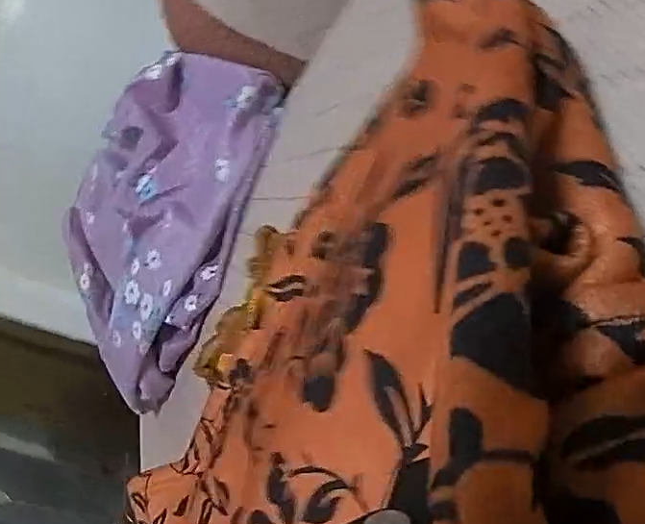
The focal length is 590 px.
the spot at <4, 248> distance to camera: 1.27 m
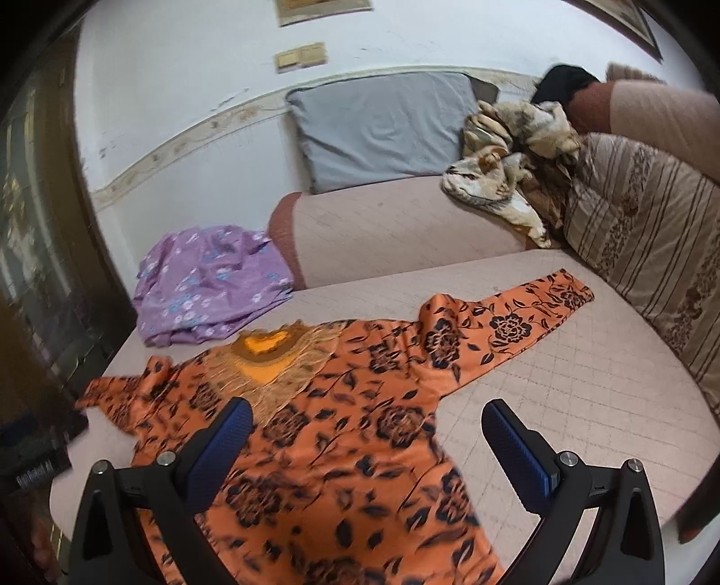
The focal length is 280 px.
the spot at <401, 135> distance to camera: 0.70 m
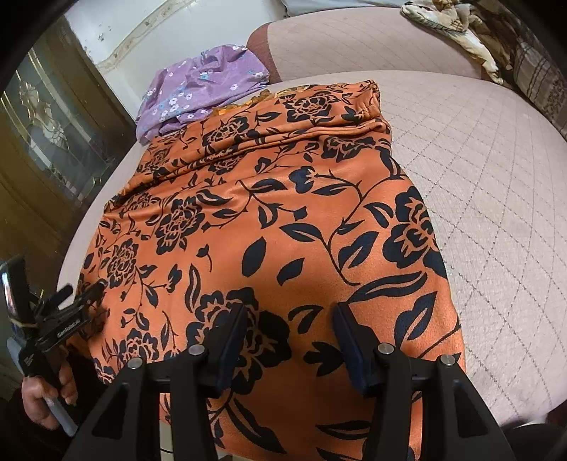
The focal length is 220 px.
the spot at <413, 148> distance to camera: 0.18 m
